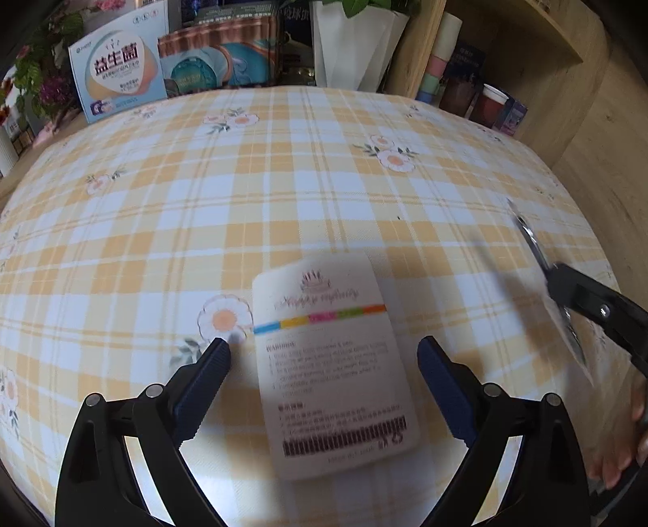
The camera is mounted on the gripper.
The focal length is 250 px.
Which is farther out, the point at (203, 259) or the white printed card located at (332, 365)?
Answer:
The point at (203, 259).
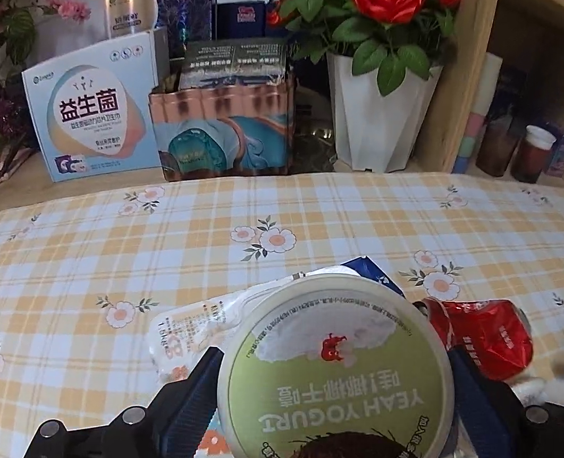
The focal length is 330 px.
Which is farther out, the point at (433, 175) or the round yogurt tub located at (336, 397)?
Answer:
The point at (433, 175).
